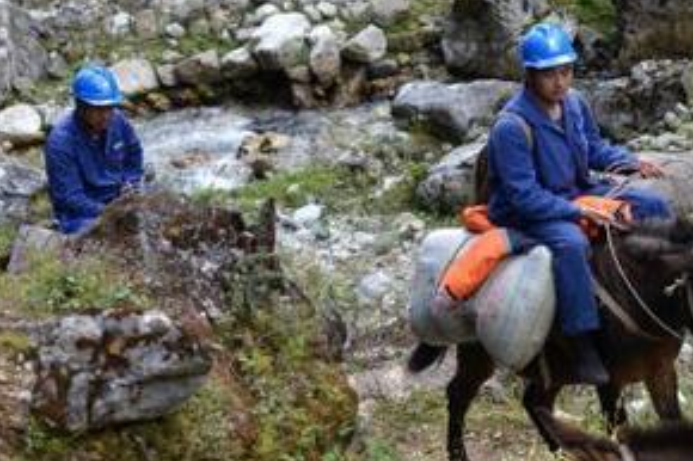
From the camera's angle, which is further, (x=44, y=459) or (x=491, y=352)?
(x=491, y=352)

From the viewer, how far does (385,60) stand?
18343 mm

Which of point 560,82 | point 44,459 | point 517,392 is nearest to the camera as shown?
point 44,459

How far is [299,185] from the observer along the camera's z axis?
52.7 ft

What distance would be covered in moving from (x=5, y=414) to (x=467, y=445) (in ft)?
13.4

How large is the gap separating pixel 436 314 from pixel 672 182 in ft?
18.0

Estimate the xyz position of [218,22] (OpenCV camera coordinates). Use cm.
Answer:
(-137, -224, 1932)

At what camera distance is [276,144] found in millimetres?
17164

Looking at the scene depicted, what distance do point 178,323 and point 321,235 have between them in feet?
26.2

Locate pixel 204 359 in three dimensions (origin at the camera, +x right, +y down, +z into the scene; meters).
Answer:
(-0.57, 0.52, 7.13)

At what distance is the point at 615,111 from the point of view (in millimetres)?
16481

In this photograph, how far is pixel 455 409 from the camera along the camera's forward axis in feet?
32.3

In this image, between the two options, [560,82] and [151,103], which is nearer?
[560,82]

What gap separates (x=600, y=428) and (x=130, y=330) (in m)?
3.51

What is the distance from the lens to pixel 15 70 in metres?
18.8

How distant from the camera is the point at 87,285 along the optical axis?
7.63 meters

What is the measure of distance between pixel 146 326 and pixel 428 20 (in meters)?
12.3

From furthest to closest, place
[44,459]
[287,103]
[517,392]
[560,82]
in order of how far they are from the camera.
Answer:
[287,103]
[517,392]
[560,82]
[44,459]

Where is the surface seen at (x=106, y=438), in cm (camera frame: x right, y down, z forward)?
(-95, 82, 703)

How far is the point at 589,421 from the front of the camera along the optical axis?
987 cm

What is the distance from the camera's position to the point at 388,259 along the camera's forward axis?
14492 mm

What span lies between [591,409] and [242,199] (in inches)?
237

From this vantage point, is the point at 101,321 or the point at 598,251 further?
the point at 598,251
